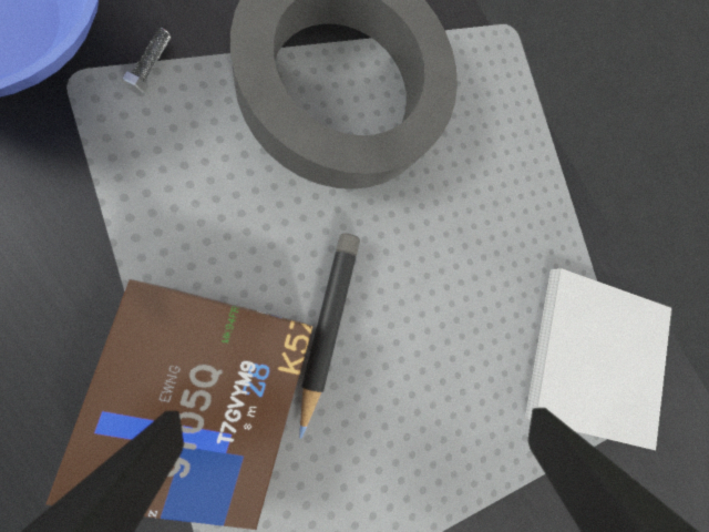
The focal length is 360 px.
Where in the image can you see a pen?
(328, 326)

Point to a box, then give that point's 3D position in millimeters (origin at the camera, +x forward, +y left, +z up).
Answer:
(212,391), at (140, 56, -49)

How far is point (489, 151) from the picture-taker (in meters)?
0.217

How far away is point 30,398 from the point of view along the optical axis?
0.146m

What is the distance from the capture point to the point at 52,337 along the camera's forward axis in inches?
5.93

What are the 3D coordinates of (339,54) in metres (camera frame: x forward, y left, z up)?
(0.198, 0.008, 0.117)

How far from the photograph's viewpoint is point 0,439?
0.143m

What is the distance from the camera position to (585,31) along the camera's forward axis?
133.2cm

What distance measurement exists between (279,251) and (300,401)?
0.075 m

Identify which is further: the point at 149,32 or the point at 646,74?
the point at 646,74

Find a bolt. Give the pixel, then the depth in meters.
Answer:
(146,63), 0.164 meters

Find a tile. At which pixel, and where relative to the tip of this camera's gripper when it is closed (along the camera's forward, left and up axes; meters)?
[600,359], offset (0.102, -0.147, -0.006)

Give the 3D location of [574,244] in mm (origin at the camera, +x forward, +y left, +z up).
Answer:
(226, -140, 14)

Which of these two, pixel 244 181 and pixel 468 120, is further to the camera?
pixel 468 120

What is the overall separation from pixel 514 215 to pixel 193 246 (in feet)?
0.597

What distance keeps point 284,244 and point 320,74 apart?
0.096 m

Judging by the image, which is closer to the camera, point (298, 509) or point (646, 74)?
point (298, 509)

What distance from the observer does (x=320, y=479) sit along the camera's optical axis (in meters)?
0.172

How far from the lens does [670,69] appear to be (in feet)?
4.699

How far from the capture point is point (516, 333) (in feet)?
0.686

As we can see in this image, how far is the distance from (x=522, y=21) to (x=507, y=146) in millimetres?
1396
